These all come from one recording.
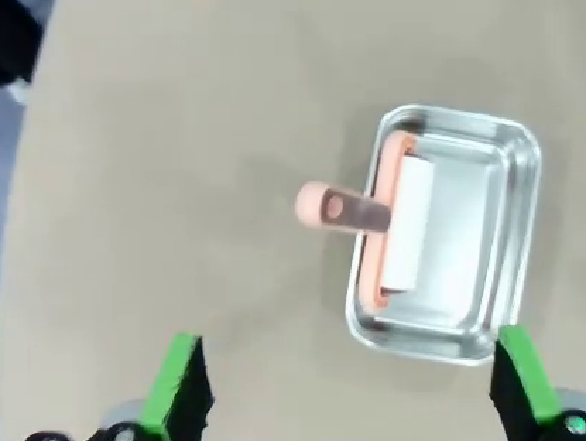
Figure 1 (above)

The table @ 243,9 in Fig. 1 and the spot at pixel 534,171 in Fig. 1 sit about 0.290 m from each other.
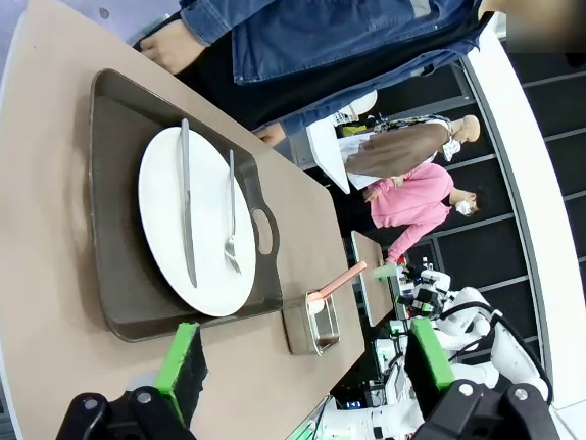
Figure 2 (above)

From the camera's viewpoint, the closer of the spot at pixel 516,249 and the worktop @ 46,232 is the worktop @ 46,232.
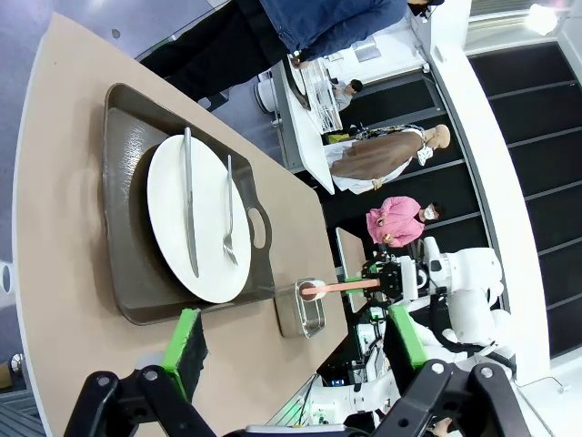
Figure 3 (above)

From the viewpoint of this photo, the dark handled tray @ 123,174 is 0.359 m away.
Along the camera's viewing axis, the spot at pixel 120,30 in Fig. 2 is 1.655 m out.
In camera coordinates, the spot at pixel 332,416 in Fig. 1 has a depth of 0.426 m.
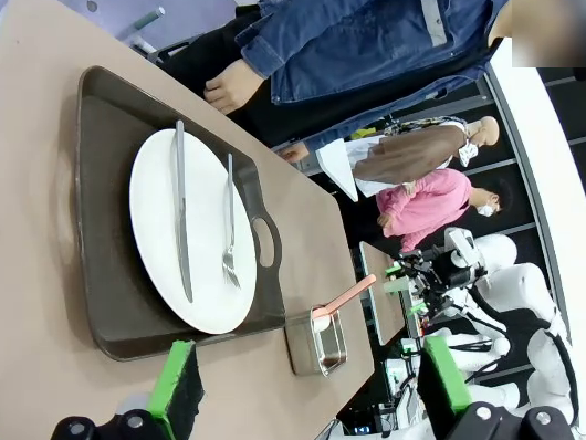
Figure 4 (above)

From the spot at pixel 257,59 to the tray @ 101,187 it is 0.438 m.
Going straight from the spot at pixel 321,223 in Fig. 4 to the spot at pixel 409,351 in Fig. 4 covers 1.738 m.
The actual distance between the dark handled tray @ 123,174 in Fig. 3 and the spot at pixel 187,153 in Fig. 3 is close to 0.125 m.
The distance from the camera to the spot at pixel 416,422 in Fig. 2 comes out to 0.960 m.
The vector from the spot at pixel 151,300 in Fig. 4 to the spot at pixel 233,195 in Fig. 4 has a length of 0.238 m.
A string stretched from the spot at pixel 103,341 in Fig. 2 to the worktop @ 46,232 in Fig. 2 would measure 0.110 m.
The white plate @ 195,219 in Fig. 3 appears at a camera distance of 0.466 m.
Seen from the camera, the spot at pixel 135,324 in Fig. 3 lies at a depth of 0.300 m.
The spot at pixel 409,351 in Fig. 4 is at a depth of 2.436 m.
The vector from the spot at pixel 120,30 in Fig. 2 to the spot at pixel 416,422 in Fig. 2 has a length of 2.185 m.
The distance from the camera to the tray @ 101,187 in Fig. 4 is 0.364 m.
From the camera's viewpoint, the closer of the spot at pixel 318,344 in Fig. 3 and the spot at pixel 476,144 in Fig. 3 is the spot at pixel 318,344 in Fig. 3.
